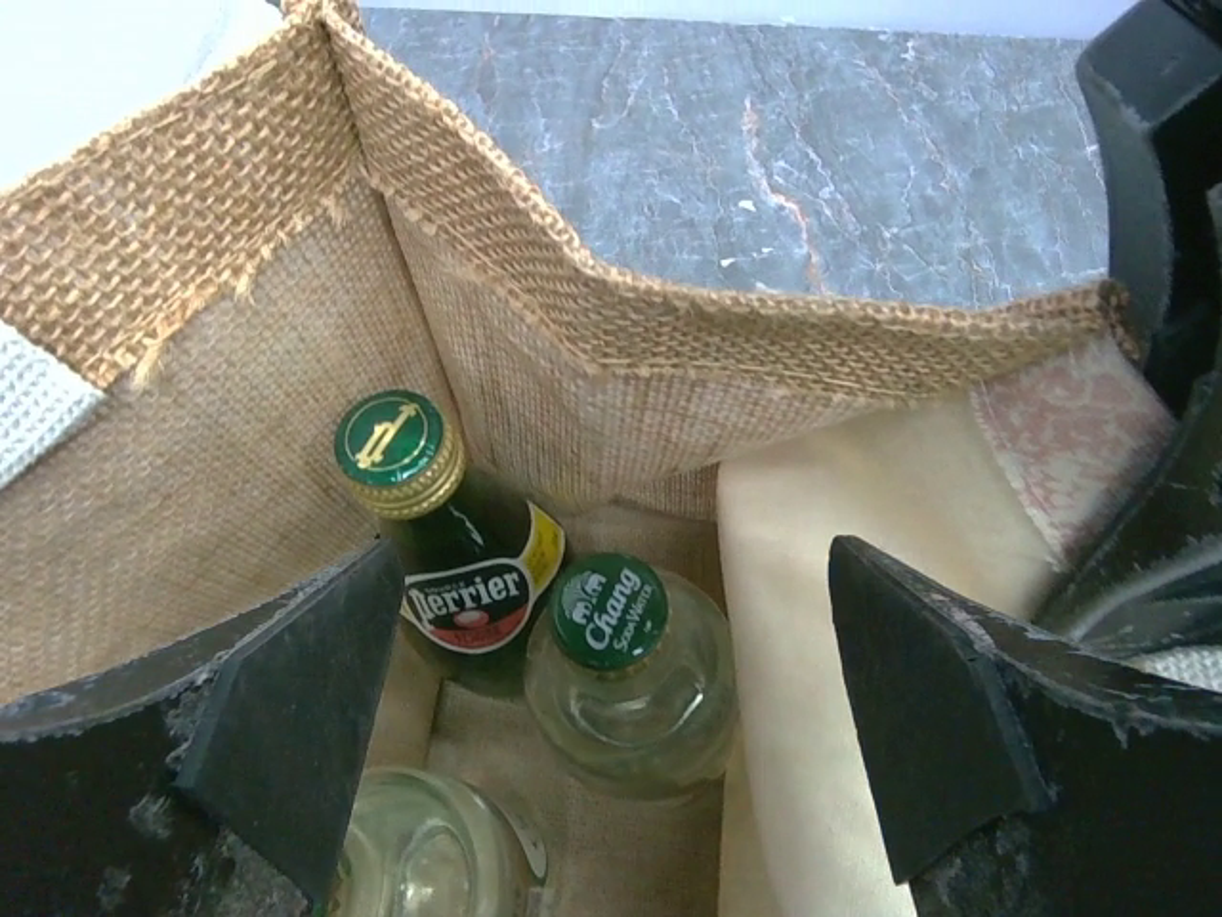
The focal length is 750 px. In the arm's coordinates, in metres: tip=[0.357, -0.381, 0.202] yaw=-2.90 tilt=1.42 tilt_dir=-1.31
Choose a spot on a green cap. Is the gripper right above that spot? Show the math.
Green cap: at (608, 602)
Going straight down, the gripper lands at: (621, 580)
Error right in the picture ~ -0.003 m
Error up in the picture ~ -0.005 m
Picture right, in the arm's axes = (cos(yaw), sin(yaw)) = (cos(-2.90), sin(-2.90)) = (-0.971, -0.239)
Picture up, in the arm's axes = (-sin(yaw), cos(yaw)) = (0.239, -0.971)
Move = error right * picture right + error up * picture up = -0.003 * (-0.971, -0.239) + (-0.005) * (0.239, -0.971) = (0.002, 0.006) m
New position = tip + move = (0.357, -0.381) + (0.002, 0.006) = (0.359, -0.375) m
Distance to move = sqrt(0.002**2 + 0.006**2) = 0.006 m
Lined up (within 0.02 m)? 0.006 < 0.02, so yes
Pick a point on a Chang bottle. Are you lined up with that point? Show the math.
Chang bottle: at (631, 660)
Going straight down, the gripper lands at: (621, 580)
Error right in the picture ~ 0.002 m
Error up in the picture ~ -0.018 m
Picture right, in the arm's axes = (cos(yaw), sin(yaw)) = (cos(-2.90), sin(-2.90)) = (-0.971, -0.239)
Picture up, in the arm's axes = (-sin(yaw), cos(yaw)) = (0.239, -0.971)
Move = error right * picture right + error up * picture up = 0.002 * (-0.971, -0.239) + (-0.018) * (0.239, -0.971) = (-0.006, 0.017) m
New position = tip + move = (0.357, -0.381) + (-0.006, 0.017) = (0.351, -0.364) m
Distance to move = sqrt((-0.006)**2 + 0.017**2) = 0.018 m
Lined up (within 0.02 m)? 0.018 < 0.02, so yes
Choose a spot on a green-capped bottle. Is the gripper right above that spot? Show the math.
Green-capped bottle: at (482, 553)
Going straight down, the gripper lands at: (621, 580)
Error right in the picture ~ -0.041 m
Error up in the picture ~ 0.020 m
Picture right, in the arm's axes = (cos(yaw), sin(yaw)) = (cos(-2.90), sin(-2.90)) = (-0.971, -0.239)
Picture up, in the arm's axes = (-sin(yaw), cos(yaw)) = (0.239, -0.971)
Move = error right * picture right + error up * picture up = -0.041 * (-0.971, -0.239) + 0.020 * (0.239, -0.971) = (0.045, -0.010) m
New position = tip + move = (0.357, -0.381) + (0.045, -0.010) = (0.402, -0.391) m
Distance to move = sqrt(0.045**2 + (-0.010)**2) = 0.046 m
Lined up (within 0.02 m)? 0.046 >= 0.02, so no
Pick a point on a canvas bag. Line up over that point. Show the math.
Canvas bag: at (298, 237)
Going straight down, the gripper lands at: (621, 580)
Error right in the picture ~ -0.050 m
Error up in the picture ~ 0.043 m
Picture right, in the arm's axes = (cos(yaw), sin(yaw)) = (cos(-2.90), sin(-2.90)) = (-0.971, -0.239)
Picture up, in the arm's axes = (-sin(yaw), cos(yaw)) = (0.239, -0.971)
Move = error right * picture right + error up * picture up = -0.050 * (-0.971, -0.239) + 0.043 * (0.239, -0.971) = (0.059, -0.030) m
New position = tip + move = (0.357, -0.381) + (0.059, -0.030) = (0.416, -0.411) m
Distance to move = sqrt(0.059**2 + (-0.030)**2) = 0.066 m
Lined up before moving (within 0.02 m)? 0.066 >= 0.02, so no
